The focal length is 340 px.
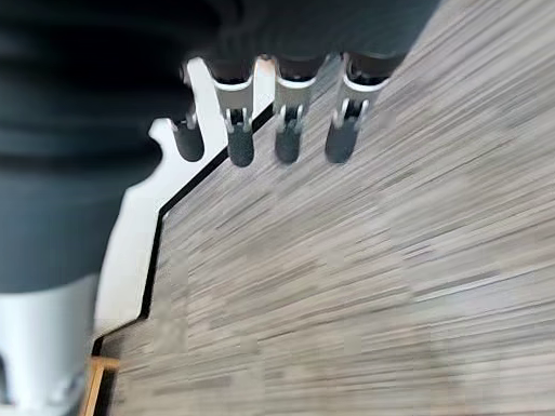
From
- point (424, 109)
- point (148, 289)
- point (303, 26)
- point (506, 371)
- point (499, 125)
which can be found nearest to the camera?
point (303, 26)

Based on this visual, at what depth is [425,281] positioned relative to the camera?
63.8cm

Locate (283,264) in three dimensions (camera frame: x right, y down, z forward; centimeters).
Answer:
(1.6, 14.7, 89.3)

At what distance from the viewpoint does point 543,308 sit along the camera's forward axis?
1.690ft

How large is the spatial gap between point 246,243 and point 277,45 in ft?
3.167

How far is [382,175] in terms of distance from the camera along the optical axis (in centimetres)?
77.7

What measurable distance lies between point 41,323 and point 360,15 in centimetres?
9.9

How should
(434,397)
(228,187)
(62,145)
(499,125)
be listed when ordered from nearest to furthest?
1. (62,145)
2. (434,397)
3. (499,125)
4. (228,187)

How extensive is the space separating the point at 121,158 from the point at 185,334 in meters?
1.160

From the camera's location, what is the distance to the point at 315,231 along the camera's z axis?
33.70 inches

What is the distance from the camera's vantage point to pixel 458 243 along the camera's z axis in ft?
2.042

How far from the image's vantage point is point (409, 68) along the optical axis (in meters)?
0.825

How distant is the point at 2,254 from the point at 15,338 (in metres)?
0.023

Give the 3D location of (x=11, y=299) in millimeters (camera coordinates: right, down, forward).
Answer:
(-56, 19, 66)

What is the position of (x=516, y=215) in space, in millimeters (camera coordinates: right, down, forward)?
(371, 12, 579)

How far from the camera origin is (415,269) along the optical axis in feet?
2.152

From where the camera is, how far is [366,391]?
64.0 centimetres

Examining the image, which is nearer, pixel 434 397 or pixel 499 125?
pixel 434 397

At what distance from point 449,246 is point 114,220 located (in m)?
0.653

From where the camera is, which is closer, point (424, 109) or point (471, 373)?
point (471, 373)

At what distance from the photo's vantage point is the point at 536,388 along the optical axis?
19.28 inches
